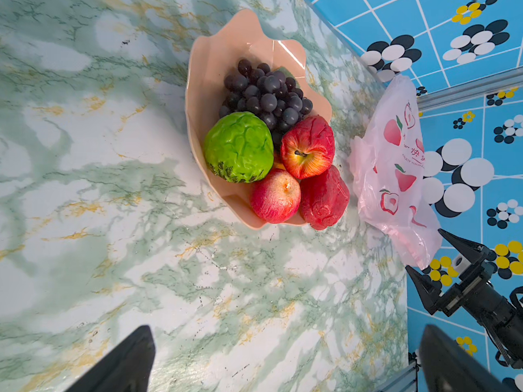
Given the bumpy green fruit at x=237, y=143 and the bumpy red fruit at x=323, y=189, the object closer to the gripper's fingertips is the bumpy green fruit.
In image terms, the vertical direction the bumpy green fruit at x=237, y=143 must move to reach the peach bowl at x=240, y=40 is up.
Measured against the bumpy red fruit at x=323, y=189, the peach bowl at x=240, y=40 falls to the left in the image.
